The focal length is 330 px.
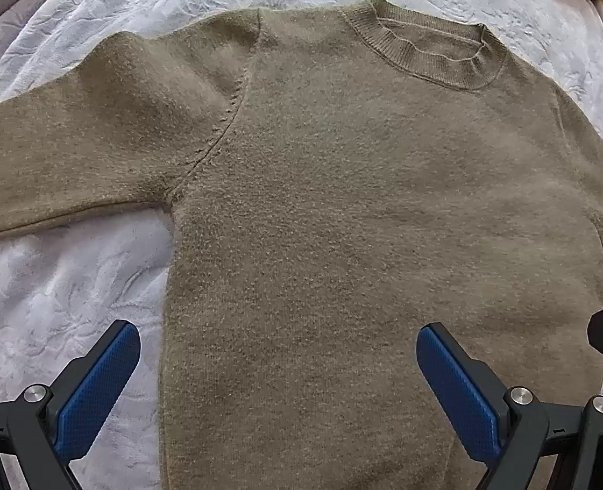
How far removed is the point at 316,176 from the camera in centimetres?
18.5

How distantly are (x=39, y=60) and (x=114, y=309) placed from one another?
21.8 cm

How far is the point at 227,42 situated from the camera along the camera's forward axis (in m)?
0.198

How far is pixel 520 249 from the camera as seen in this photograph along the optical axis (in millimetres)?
185

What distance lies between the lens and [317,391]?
0.161 m

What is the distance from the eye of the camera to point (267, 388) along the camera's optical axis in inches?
6.30

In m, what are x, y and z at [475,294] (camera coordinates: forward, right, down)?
(0.174, 0.102, 0.030)

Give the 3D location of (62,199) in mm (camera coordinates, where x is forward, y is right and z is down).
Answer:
(169, -149, -27)

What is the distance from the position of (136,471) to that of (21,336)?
10.9cm

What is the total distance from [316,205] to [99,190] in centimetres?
13.1

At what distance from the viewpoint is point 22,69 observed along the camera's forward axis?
0.174 metres

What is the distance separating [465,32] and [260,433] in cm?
33.3

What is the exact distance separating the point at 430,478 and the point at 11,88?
0.412m

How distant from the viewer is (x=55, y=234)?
16.5 cm

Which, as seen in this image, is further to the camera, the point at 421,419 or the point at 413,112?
the point at 413,112

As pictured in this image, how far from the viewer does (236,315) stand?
168mm

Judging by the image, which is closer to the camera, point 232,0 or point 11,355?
point 11,355

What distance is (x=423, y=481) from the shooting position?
5.97 inches

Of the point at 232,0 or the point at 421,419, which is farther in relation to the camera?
the point at 232,0

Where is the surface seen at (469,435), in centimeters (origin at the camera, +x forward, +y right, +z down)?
(7.0, 4.6, 5.1)

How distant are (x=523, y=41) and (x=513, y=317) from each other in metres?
0.272
